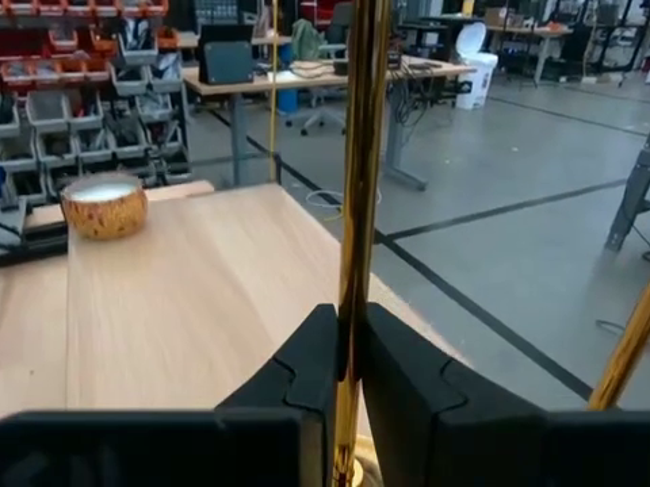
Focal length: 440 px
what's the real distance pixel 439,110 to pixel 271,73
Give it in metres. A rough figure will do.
3.1 meters.
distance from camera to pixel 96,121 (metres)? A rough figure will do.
2.0 meters.
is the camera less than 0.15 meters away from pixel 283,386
Yes.
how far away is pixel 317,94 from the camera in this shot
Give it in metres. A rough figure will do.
4.9 meters.
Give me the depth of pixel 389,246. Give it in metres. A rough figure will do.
2.3 meters.
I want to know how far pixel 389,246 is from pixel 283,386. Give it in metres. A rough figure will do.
2.3 meters.
